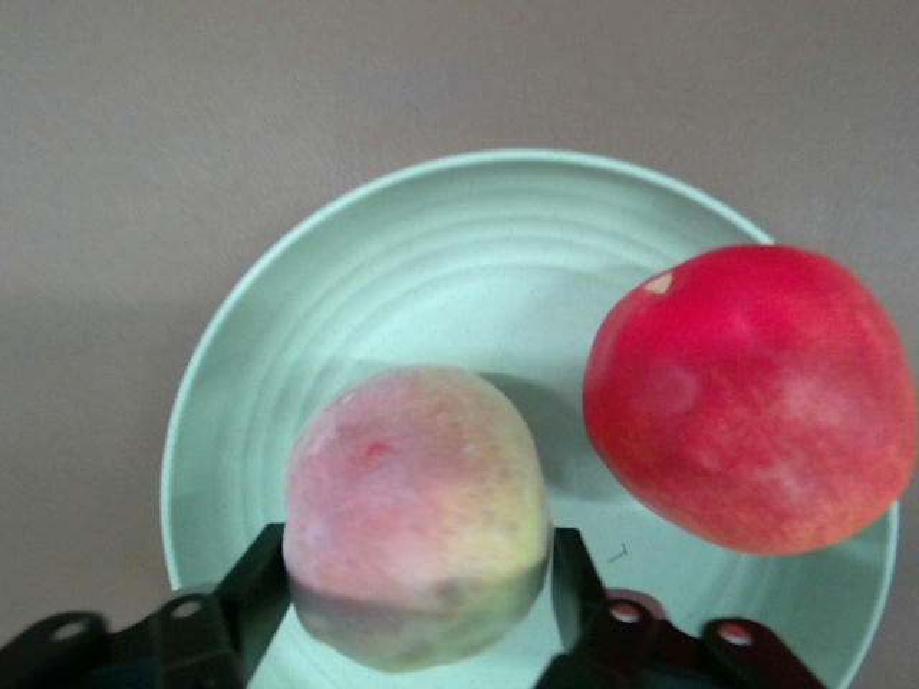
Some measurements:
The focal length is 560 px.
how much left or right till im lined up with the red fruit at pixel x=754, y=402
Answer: 70mm right
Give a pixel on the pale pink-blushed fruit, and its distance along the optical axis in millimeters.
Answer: x=417, y=517, 117mm
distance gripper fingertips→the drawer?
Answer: Not in frame
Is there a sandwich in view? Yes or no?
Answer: No
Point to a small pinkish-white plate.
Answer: Not in the image
